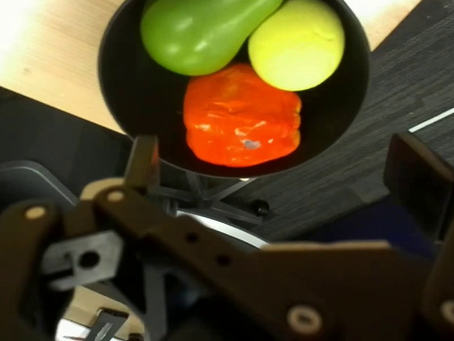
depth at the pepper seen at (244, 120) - 27cm
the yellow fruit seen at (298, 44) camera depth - 24cm
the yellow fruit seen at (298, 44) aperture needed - 6cm
